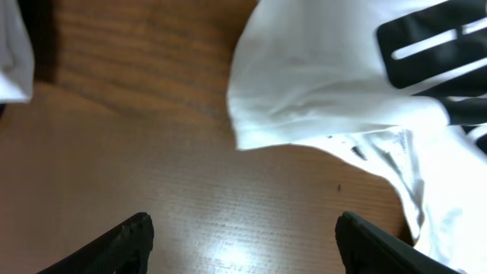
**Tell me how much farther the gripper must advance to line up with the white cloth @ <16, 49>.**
Approximately 8.8 centimeters.

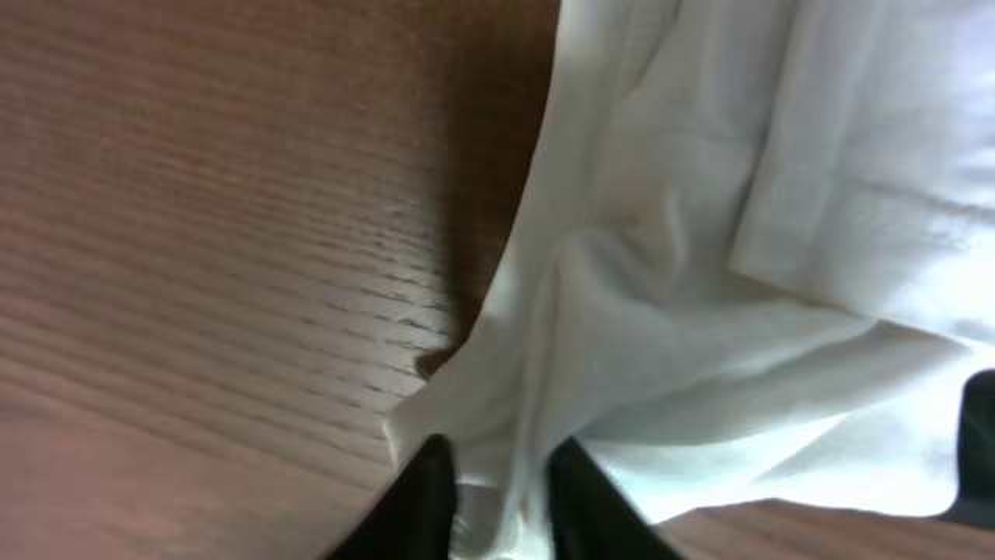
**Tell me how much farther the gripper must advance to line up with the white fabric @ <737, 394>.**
Approximately 1.4 centimeters.

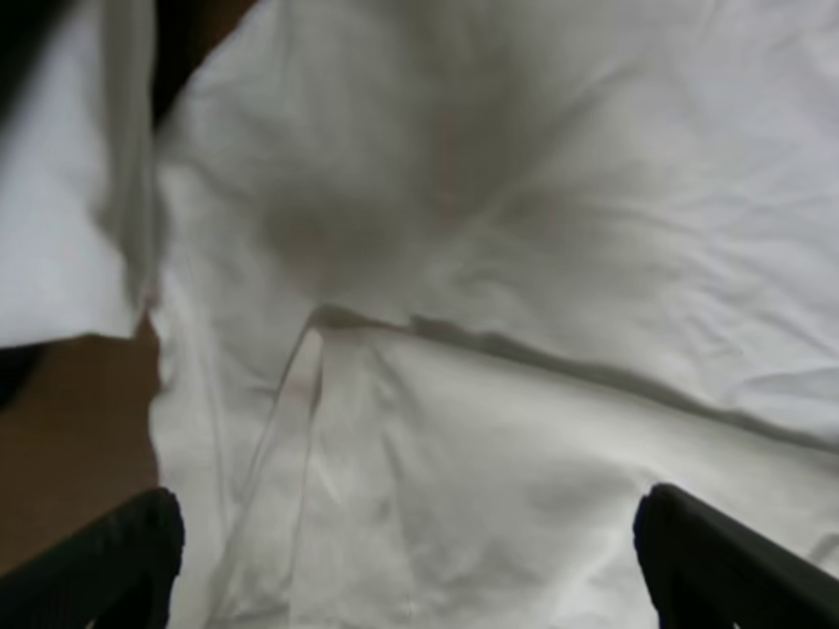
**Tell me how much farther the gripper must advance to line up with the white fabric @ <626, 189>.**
Approximately 13.9 centimeters.

